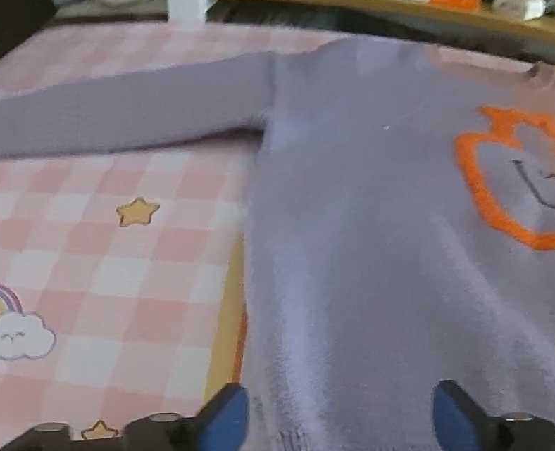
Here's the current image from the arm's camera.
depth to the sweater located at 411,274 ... 24.6 cm
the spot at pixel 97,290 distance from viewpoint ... 25.0 cm
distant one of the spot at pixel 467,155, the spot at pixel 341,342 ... The spot at pixel 467,155
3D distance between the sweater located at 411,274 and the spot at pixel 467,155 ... 12.7 cm
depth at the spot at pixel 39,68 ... 46.8 cm
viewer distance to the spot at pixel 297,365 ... 20.4 cm
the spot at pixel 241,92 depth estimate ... 39.3 cm
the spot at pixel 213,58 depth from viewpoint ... 47.5 cm
